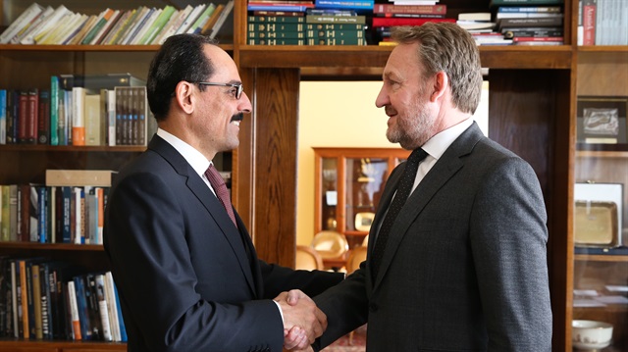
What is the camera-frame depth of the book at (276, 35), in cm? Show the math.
Edges: (247, 35), (305, 34)
Real size across the line of sight ≈ 26.2 cm
Size in pixels = √((305 − 247)² + (35 − 34)²) = 58 px
Focal length ≈ 740 px
Distance from the camera = focal length × real size ÷ size in pixels = 740 × 26.2 ÷ 58 = 334.3 cm
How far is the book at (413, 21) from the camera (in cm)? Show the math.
Edges: (371, 22), (455, 22)
Real size across the line of sight ≈ 37.6 cm
Size in pixels = 455 − 371 = 84 px
Distance from the camera = focal length × real size ÷ size in pixels = 740 × 37.6 ÷ 84 = 331.2 cm
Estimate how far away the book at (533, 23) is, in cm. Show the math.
Edges: (496, 24), (562, 22)
Real size across the line of sight ≈ 28.9 cm
Size in pixels = √((562 − 496)² + (24 − 22)²) = 66 px
Distance from the camera = focal length × real size ÷ size in pixels = 740 × 28.9 ÷ 66 = 324.0 cm
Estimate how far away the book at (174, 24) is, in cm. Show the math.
Edges: (192, 6), (155, 44)
Real size across the line of sight ≈ 24.4 cm
Size in pixels = √((192 − 155)² + (44 − 6)²) = 53 px
Distance from the camera = focal length × real size ÷ size in pixels = 740 × 24.4 ÷ 53 = 340.7 cm
